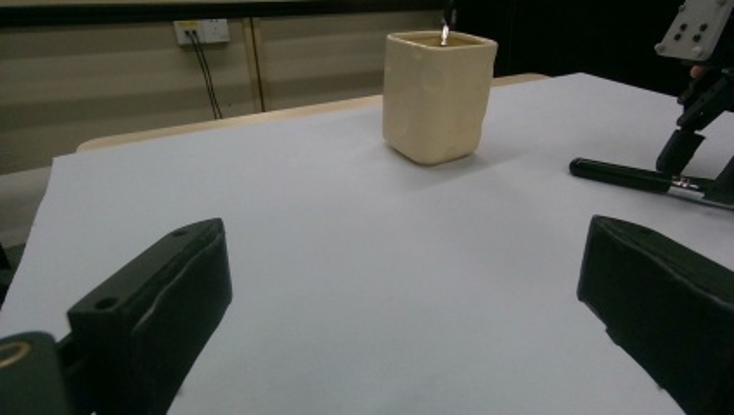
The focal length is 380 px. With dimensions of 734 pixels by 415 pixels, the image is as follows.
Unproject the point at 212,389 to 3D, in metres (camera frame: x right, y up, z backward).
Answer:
(-0.072, -0.084, -0.171)

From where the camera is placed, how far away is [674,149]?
0.339 meters

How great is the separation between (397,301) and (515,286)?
74 millimetres

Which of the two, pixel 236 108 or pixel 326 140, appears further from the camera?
pixel 236 108

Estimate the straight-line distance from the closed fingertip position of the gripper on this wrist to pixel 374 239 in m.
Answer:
0.154

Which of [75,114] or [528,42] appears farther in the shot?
[528,42]

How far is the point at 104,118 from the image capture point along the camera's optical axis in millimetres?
1246

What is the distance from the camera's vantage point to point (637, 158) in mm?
387

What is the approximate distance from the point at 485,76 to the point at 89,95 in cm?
134.5

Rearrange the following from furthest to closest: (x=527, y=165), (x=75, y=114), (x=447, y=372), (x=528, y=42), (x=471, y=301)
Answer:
1. (x=528, y=42)
2. (x=75, y=114)
3. (x=527, y=165)
4. (x=471, y=301)
5. (x=447, y=372)

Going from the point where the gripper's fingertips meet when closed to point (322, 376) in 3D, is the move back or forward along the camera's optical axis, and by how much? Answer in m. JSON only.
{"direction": "forward", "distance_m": 0.065}

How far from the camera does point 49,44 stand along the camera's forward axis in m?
1.093

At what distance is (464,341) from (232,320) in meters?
0.125

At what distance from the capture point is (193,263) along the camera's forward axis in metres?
0.075

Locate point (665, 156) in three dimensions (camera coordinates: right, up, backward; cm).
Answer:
(27.4, 4.7, -34.3)

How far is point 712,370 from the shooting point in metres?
0.063

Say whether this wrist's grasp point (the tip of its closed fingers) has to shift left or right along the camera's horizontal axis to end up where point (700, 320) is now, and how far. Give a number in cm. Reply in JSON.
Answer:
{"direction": "right", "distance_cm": 4.8}

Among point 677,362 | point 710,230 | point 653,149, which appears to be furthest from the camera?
point 653,149

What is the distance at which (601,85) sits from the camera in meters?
0.618

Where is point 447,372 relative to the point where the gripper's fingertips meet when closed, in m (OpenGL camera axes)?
(0.029, -0.072, -0.067)

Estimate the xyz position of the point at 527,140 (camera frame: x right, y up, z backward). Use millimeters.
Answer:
(178, 75, -420)

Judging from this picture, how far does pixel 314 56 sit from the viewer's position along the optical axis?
5.057 ft

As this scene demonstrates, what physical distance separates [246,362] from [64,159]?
324 mm

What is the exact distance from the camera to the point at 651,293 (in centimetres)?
7.4

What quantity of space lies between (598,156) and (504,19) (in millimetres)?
1282

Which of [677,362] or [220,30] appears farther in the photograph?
[220,30]

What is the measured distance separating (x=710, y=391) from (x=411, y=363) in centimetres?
13.5
